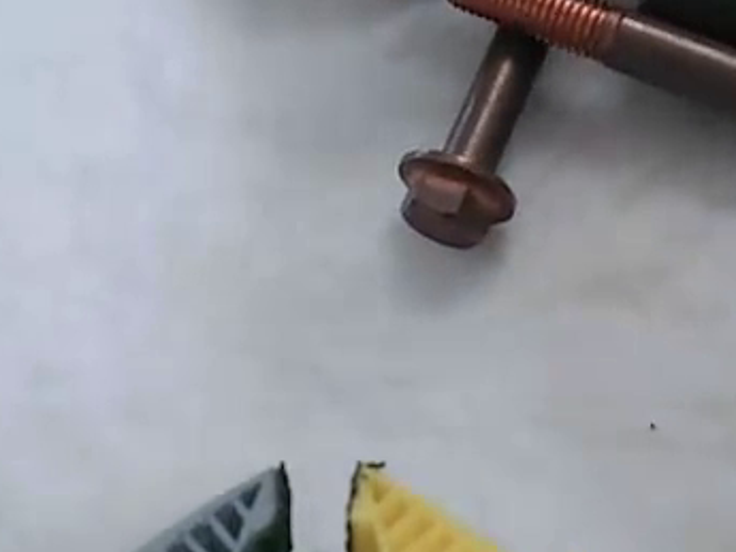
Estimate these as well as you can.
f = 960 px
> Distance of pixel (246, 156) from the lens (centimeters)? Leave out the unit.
18.8
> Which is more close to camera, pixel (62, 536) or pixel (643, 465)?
pixel (643, 465)
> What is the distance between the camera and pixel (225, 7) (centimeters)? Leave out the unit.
20.1
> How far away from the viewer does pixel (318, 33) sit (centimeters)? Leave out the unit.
19.2
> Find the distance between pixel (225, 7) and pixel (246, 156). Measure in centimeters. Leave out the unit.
3.5
